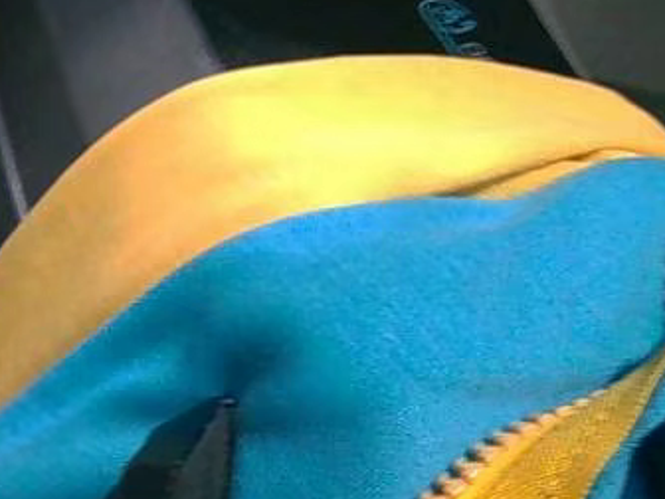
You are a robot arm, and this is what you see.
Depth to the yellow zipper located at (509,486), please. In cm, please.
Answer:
9.0 centimeters
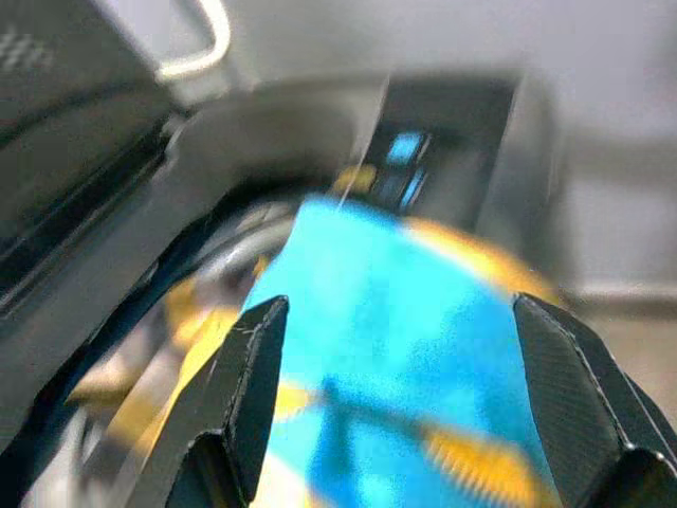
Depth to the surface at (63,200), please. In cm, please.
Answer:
41.3 centimeters
